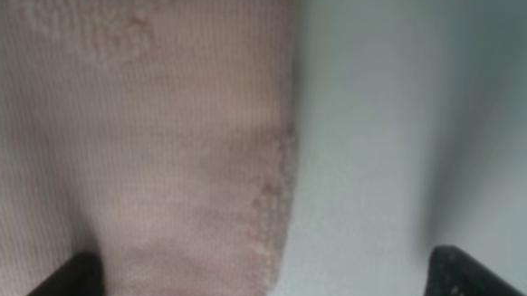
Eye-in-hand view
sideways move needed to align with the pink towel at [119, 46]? Left 26mm.
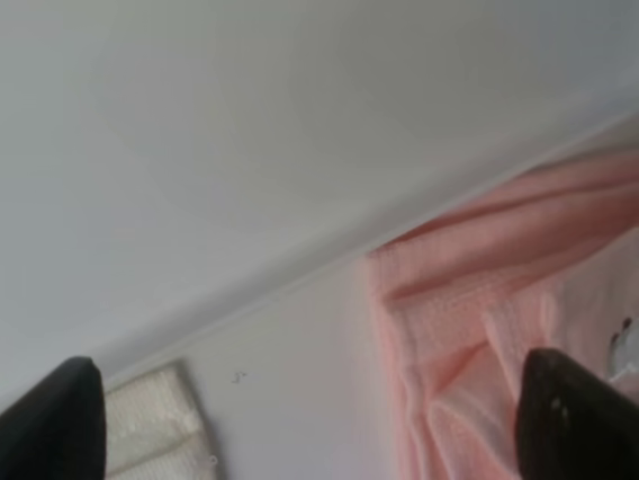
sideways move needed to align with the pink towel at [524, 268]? Right 76mm.
